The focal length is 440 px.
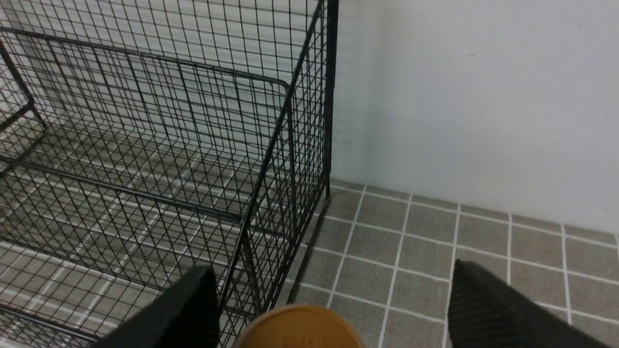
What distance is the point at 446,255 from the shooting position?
419mm

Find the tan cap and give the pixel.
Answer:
(300, 328)

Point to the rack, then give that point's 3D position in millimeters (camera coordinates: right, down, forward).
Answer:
[159,145], at (-192, -44, 531)

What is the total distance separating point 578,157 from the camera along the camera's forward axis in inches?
14.67

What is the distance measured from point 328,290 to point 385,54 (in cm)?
21.0

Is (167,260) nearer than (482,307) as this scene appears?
No

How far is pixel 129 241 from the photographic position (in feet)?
1.424

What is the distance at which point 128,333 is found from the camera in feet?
0.264

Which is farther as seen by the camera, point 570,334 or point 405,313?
point 405,313

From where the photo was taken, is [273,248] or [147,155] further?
[147,155]

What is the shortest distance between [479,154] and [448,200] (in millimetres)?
75

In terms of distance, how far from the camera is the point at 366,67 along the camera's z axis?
1.199 feet

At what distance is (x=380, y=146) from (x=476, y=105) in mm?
101

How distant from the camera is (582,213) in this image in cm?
41.8

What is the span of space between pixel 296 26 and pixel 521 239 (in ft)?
0.956

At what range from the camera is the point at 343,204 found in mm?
466

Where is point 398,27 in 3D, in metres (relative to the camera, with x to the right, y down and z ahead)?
(0.060, -0.116, 0.330)

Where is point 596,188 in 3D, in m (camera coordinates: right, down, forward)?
(0.246, 0.006, 0.390)

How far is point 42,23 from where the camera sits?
1.494 feet
